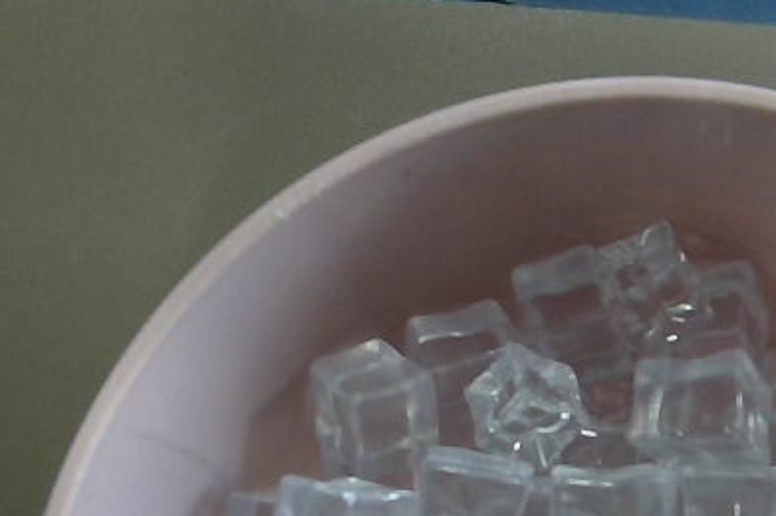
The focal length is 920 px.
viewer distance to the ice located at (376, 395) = 19.7 cm.
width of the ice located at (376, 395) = 2.6 cm.
